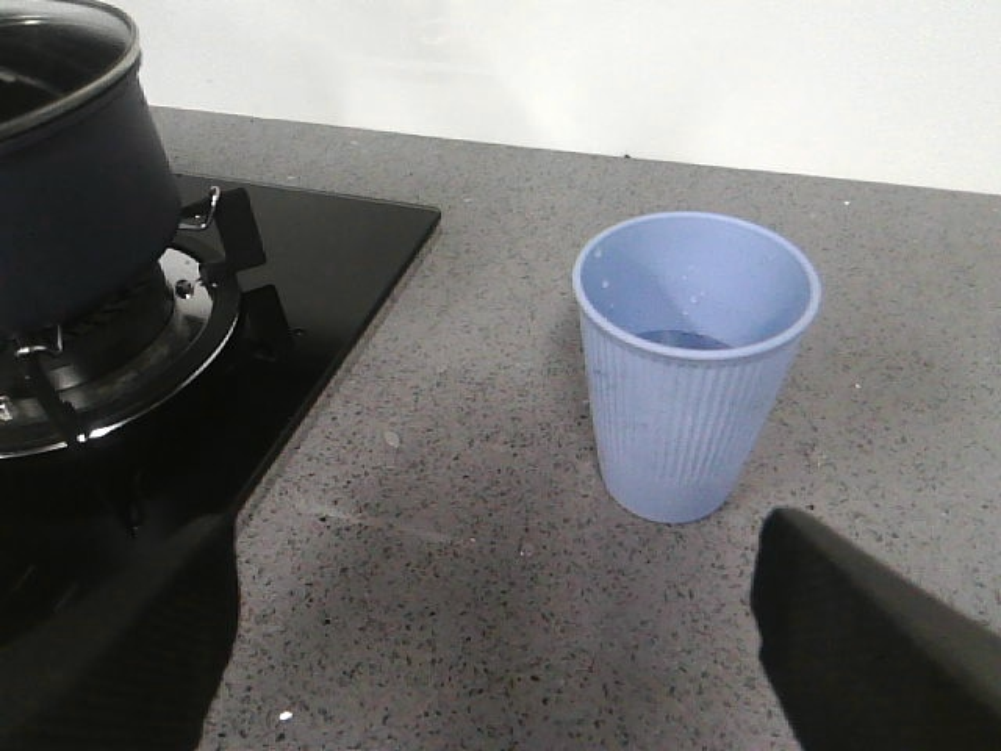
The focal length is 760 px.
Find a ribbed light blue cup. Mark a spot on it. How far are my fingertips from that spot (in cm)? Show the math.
Where the fingertips would meet: at (511, 567), depth ≈ 11.7 cm
Ribbed light blue cup: at (699, 304), depth ≈ 30.6 cm
Ahead = object depth - fingertip depth = 30.6 - 11.7 = 18.9 cm
Right of the fingertips ≈ 7.7 cm
Down from the fingertips ≈ -5.4 cm
Total distance = sqrt(ahead^2 + right^2 + down^2) = sqrt(18.9^2 + 7.7^2 + (-5.4)^2) = 21.1 cm
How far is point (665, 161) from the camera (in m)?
0.525
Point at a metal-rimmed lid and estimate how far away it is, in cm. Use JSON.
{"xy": [68, 50], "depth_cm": 36.3}
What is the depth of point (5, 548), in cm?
31.6
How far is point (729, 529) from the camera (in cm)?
31.2
